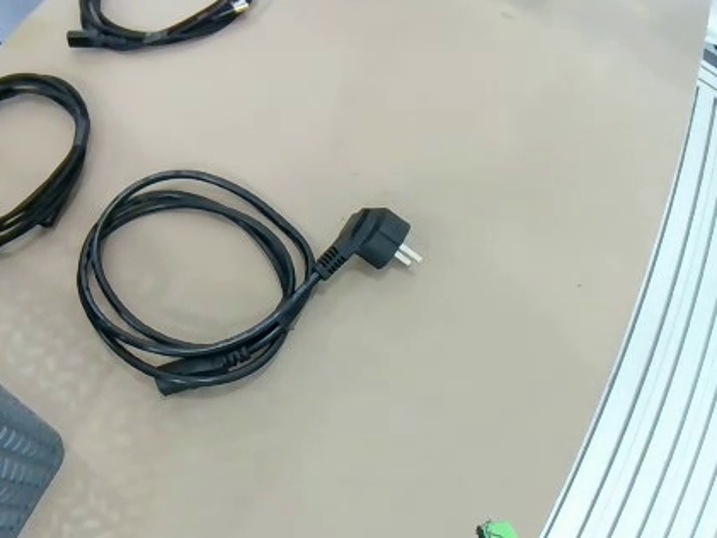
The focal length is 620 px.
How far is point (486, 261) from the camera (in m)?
0.42
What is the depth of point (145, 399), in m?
0.39
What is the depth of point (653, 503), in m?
0.51
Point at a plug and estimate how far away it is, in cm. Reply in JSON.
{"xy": [373, 234], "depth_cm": 38.9}
